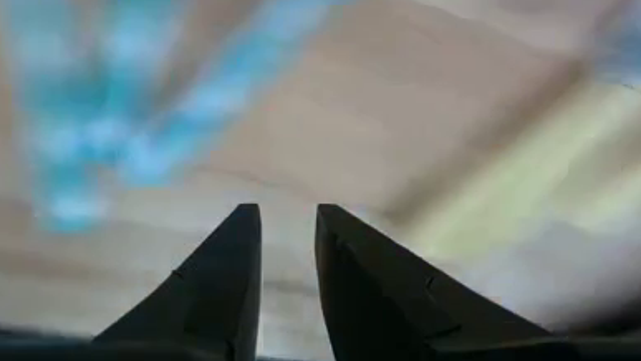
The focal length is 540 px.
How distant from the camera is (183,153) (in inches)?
7.54

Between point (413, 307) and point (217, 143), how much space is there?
0.13m

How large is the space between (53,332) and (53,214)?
134 mm

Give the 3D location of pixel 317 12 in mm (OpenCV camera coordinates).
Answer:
(-1, -47, 150)

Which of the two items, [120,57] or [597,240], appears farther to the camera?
[597,240]

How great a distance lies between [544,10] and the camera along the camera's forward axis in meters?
0.16

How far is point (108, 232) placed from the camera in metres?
0.23

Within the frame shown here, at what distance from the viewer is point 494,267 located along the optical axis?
0.949 feet

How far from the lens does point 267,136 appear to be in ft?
0.62

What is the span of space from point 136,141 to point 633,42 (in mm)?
160

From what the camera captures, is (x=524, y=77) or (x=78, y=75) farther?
(x=524, y=77)

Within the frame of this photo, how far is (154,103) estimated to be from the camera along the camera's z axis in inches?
6.67

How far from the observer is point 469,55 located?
0.559ft

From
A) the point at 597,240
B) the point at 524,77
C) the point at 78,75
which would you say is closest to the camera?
the point at 78,75

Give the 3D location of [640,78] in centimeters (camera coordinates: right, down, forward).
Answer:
(10.1, -3.3, 18.5)

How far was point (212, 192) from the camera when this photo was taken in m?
0.21

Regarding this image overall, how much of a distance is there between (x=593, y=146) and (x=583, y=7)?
0.203 feet

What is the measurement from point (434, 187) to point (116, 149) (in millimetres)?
125

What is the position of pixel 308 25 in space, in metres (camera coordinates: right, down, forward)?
(-0.004, -0.044, 0.153)

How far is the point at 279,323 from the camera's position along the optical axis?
0.33 m

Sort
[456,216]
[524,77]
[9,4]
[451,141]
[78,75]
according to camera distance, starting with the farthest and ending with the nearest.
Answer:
[456,216]
[451,141]
[524,77]
[78,75]
[9,4]

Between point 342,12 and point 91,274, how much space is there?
18.5 centimetres

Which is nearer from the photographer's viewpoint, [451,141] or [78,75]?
[78,75]
